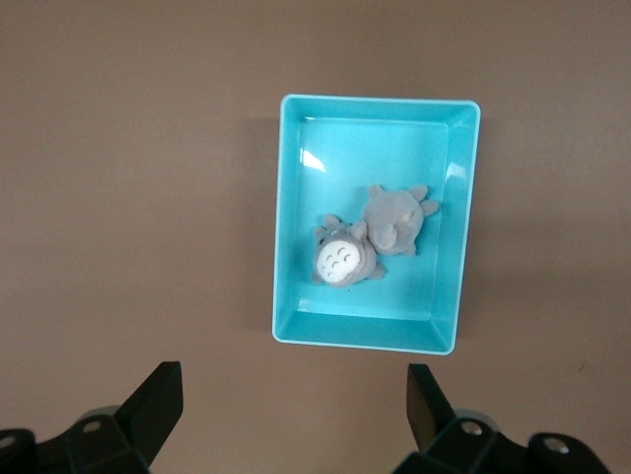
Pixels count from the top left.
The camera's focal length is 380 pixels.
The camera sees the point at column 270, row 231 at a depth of 60 centimeters.
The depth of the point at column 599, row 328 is 58 centimeters.
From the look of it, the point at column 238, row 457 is 66 centimeters from the camera.
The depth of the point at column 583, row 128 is 54 centimeters.
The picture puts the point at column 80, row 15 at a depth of 57 centimeters.
